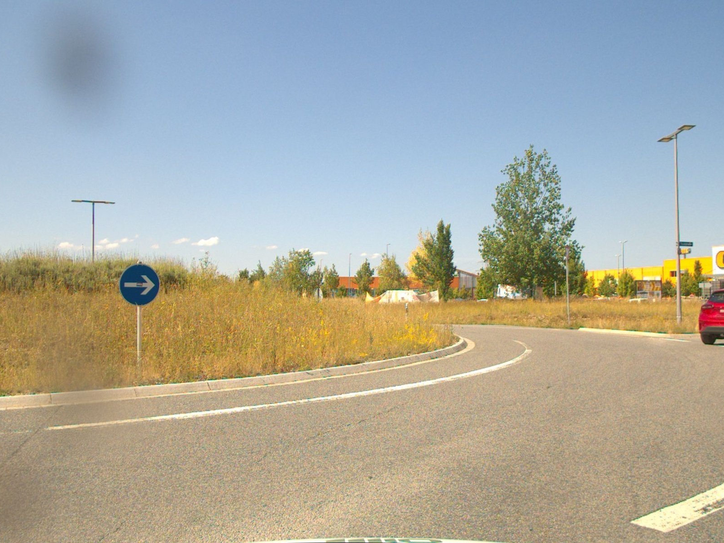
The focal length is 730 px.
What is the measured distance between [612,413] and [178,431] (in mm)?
4664

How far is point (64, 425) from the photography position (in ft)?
24.4

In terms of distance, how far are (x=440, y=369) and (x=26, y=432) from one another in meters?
6.77

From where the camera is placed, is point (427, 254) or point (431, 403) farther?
point (427, 254)

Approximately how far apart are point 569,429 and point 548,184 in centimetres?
4626

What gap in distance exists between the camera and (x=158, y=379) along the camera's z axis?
9.93 m

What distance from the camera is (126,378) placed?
390 inches

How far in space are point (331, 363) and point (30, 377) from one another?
15.1 feet

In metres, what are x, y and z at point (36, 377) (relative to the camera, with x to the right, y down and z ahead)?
(-4.29, 1.33, 9.54)

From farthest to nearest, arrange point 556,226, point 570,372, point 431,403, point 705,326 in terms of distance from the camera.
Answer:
point 556,226 > point 705,326 > point 570,372 > point 431,403

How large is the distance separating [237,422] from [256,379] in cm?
264

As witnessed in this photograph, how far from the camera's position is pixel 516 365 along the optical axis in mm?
12731

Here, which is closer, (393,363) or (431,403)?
(431,403)

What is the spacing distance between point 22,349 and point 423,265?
55470mm

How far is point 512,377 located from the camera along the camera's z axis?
11251 mm

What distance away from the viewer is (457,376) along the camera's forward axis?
37.1ft

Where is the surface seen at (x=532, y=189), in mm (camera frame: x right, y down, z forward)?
(11390, -5213, 48932)

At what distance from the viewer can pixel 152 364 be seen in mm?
10301

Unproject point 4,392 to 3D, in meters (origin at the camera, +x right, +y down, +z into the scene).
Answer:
(-4.36, 1.40, 8.82)

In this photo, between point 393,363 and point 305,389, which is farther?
point 393,363

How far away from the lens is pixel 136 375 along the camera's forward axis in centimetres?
1004

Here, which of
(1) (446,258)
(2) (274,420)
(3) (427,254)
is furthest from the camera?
(3) (427,254)

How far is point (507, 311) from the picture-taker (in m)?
38.5
